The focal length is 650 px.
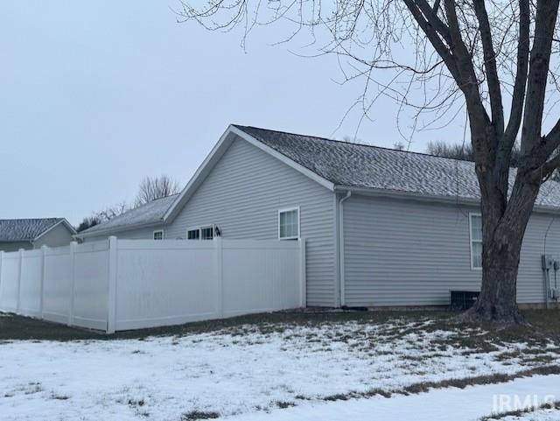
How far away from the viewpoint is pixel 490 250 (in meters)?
11.9

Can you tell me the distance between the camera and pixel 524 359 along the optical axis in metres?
9.12

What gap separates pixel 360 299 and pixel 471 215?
499cm

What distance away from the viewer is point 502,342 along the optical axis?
10.3 m

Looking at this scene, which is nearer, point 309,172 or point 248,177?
point 309,172

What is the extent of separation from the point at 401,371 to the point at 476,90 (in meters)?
6.28

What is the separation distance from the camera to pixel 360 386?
283 inches

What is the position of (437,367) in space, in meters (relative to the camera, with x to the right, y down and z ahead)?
(2.04, 2.04, 8.45)

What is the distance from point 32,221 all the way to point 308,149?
43.3 metres

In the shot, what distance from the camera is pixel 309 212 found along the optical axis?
54.2 ft

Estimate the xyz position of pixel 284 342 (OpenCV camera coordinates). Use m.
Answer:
(0.08, 2.15, 10.58)

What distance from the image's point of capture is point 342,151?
64.4ft

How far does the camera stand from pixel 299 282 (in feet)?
54.1

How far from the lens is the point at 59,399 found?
656cm

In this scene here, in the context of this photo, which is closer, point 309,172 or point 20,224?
point 309,172

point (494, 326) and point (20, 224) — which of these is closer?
point (494, 326)

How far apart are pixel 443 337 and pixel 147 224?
16.1 m

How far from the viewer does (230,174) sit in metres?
19.8

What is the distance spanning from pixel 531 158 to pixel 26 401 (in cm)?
918

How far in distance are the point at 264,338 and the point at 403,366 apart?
331cm

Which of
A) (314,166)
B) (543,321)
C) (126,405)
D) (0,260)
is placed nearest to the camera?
(126,405)

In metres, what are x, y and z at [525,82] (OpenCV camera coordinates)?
(4.55, -2.37, 12.02)

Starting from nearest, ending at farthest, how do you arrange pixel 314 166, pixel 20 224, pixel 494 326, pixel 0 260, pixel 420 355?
pixel 420 355 < pixel 494 326 < pixel 314 166 < pixel 0 260 < pixel 20 224
